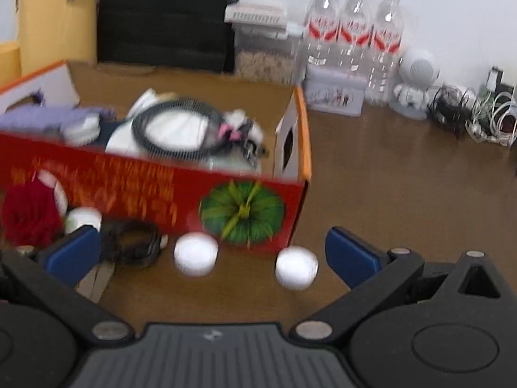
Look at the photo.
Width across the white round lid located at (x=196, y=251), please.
Approx. 31 mm.

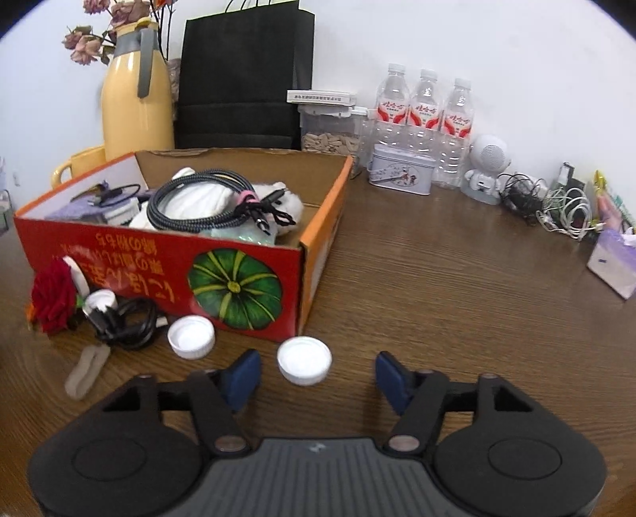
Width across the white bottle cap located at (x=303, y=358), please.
Approx. 31 mm.

